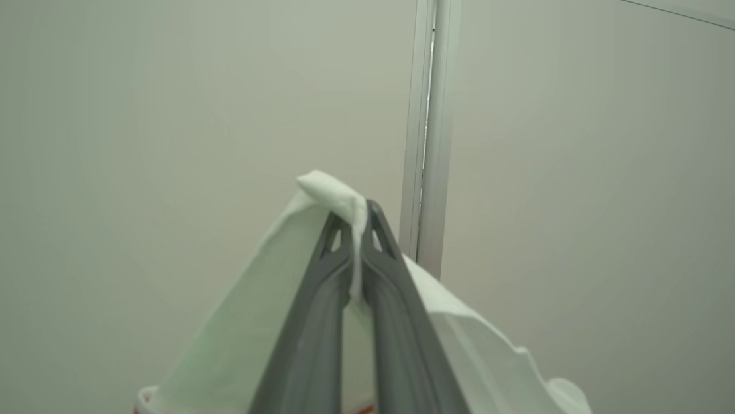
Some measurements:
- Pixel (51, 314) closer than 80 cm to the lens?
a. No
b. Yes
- b
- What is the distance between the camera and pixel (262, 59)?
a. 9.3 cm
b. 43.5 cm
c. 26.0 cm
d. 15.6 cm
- b
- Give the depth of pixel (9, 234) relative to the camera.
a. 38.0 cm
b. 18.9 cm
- a
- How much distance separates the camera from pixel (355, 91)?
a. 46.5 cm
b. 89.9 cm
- a
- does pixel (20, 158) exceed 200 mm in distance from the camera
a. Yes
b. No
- a
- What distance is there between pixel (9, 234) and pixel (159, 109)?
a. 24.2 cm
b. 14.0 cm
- a
